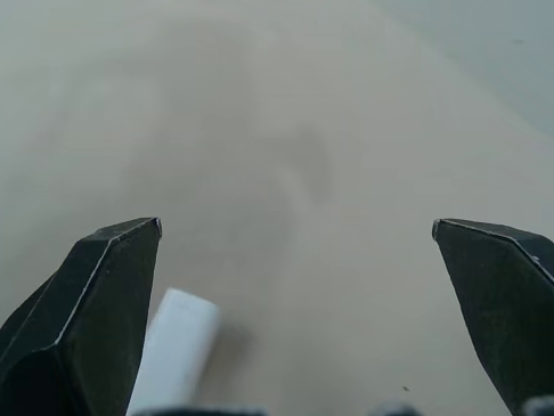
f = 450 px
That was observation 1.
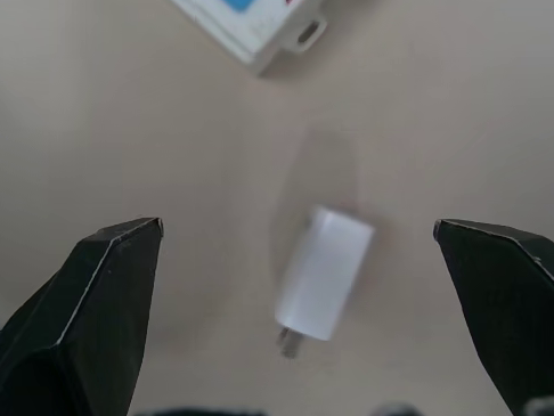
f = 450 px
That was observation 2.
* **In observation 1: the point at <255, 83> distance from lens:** 28 cm.
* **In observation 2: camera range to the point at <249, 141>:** 20 cm.
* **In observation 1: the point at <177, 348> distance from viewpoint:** 16 cm.
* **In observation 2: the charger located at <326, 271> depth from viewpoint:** 18 cm.
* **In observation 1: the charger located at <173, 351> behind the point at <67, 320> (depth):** 9 cm.
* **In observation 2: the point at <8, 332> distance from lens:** 6 cm.
